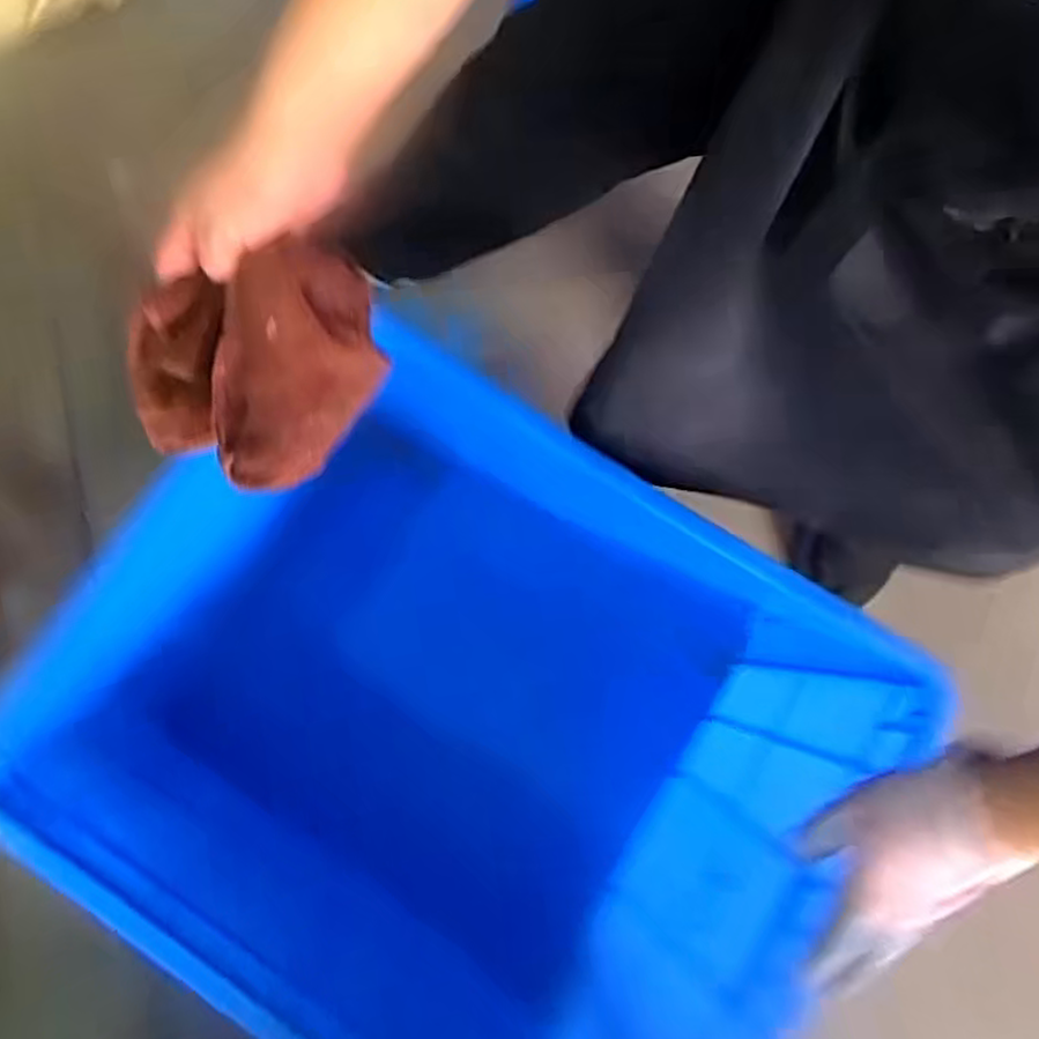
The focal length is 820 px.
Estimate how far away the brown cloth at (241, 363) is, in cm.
47.1
